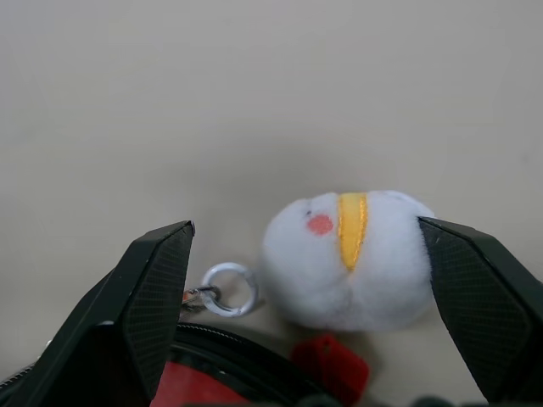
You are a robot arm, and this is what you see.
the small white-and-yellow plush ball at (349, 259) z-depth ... 9.4 cm
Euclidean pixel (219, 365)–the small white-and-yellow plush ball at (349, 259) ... 5.0 cm
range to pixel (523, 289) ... 6.3 cm
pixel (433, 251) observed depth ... 8.6 cm
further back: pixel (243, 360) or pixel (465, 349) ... pixel (243, 360)
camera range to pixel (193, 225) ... 9.8 cm
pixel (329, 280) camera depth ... 9.5 cm
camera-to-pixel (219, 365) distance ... 9.9 cm
